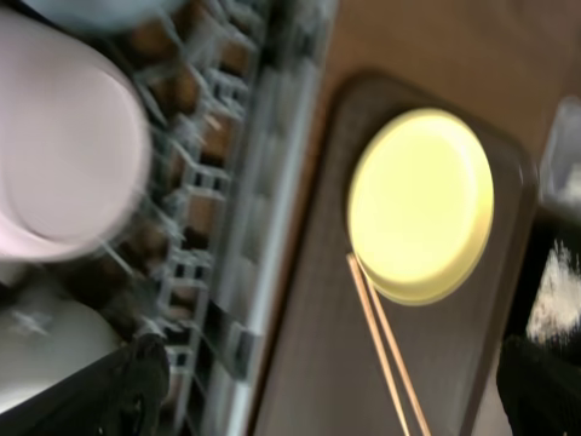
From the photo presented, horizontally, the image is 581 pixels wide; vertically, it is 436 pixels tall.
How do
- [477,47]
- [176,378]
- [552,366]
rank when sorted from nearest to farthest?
[552,366], [176,378], [477,47]

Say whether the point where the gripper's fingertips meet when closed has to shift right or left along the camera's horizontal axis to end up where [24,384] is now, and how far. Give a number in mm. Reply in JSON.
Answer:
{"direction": "left", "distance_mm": 124}

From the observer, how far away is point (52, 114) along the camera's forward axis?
0.563 feet

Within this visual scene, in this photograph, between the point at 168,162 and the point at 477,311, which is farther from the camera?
the point at 477,311

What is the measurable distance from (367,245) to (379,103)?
13.3 cm

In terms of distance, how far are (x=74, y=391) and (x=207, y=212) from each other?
0.241 meters

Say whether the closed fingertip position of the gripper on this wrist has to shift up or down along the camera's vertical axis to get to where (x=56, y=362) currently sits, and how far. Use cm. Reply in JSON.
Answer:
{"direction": "down", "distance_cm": 3.4}

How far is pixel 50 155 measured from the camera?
0.175 m

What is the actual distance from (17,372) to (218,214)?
0.155 meters

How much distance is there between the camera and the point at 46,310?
221 millimetres

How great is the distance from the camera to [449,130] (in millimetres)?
378

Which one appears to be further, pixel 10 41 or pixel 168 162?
pixel 168 162

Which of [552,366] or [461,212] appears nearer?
[552,366]

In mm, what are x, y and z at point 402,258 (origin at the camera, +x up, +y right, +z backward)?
(-41, 114, -390)

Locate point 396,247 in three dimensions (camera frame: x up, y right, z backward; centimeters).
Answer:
(-2.9, 10.6, -38.5)

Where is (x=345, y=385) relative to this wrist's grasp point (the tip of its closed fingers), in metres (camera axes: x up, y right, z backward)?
(-0.134, 0.047, -0.294)

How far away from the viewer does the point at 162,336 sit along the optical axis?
303mm

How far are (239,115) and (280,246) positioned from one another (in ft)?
0.393

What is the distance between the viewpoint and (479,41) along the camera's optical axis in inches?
15.88

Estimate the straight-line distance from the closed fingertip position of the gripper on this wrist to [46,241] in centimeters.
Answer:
14.7

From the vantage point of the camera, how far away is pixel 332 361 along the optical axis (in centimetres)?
37.8

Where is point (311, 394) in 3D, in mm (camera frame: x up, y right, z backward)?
(-168, 21, -374)

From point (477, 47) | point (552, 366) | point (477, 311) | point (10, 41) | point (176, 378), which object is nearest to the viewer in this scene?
point (552, 366)

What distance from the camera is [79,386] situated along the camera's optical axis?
0.240ft

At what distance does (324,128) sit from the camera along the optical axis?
34.2cm

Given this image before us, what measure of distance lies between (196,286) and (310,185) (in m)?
0.125

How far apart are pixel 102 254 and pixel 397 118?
0.272m
